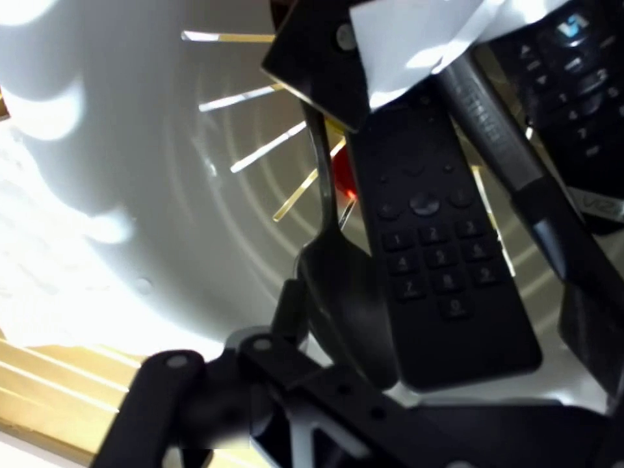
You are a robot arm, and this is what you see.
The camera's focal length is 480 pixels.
[request] I want to know how far the dark handle located at (x=514, y=149) is from the camera.
[reply] The range from the camera to the dark handle located at (x=514, y=149) is 6.3 inches.
[request] Roughly how far is the dark handle located at (x=514, y=149) from the spot at pixel (x=285, y=209) in the actual scene?
[reply] distance from the dark handle located at (x=514, y=149) to the spot at pixel (x=285, y=209) is roughly 6.6 inches
[request] From where this photo was taken, how far away is the white scrap located at (x=410, y=48)?
[reply] The picture puts the white scrap located at (x=410, y=48) at a depth of 5.7 inches.
[request] Report the depth value at the black remote control located at (x=442, y=247).
[reply] The black remote control located at (x=442, y=247) has a depth from the camera of 5.9 inches.
[request] Report the point-to-point distance between the white scrap located at (x=410, y=48) and the black remote control located at (x=442, y=247).
[reply] Straight-line distance, the white scrap located at (x=410, y=48) to the black remote control located at (x=442, y=247): 2.5 inches.
[request] What's the as-the-crow-flies distance from the spot at pixel (x=554, y=449) to the spot at pixel (x=396, y=145)?
[reply] Straight-line distance, the spot at pixel (x=554, y=449) to the spot at pixel (x=396, y=145): 4.5 inches.
[request] Farther one, the spot at pixel (x=396, y=145) or the spot at pixel (x=285, y=209)?
[reply] Measured from the camera, the farther of the spot at pixel (x=396, y=145) and the spot at pixel (x=285, y=209) is the spot at pixel (x=285, y=209).
